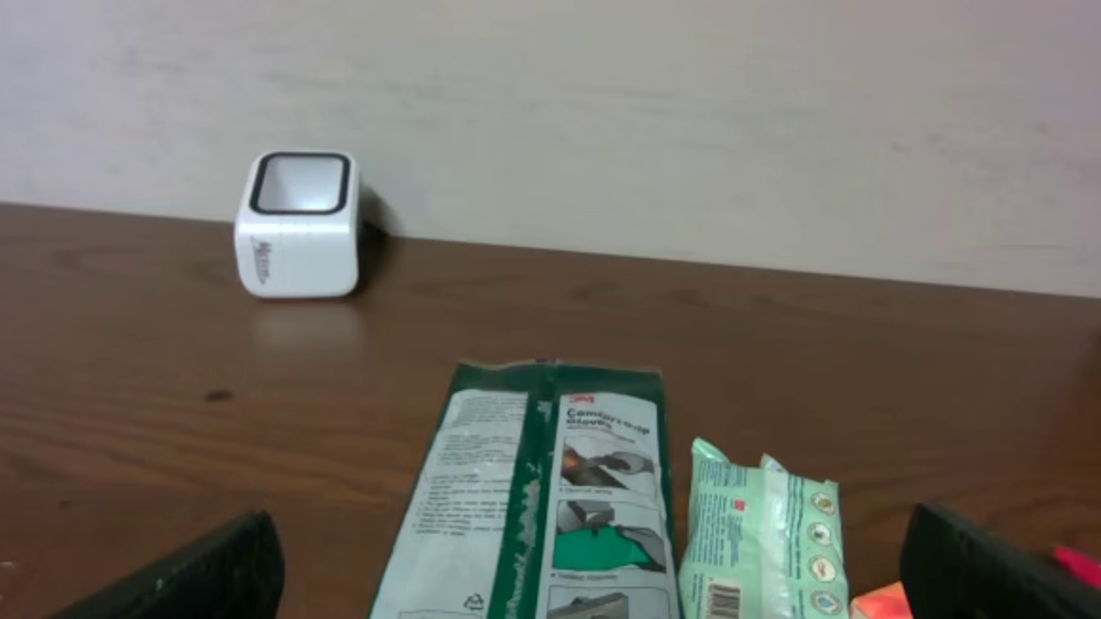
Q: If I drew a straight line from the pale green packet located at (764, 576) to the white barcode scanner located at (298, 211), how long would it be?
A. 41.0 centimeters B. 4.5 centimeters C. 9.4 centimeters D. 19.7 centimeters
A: A
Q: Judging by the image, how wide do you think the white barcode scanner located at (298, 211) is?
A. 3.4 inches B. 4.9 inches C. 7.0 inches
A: A
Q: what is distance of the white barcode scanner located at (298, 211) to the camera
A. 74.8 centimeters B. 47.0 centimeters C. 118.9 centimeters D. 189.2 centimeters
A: B
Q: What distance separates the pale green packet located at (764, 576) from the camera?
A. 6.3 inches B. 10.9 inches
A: B
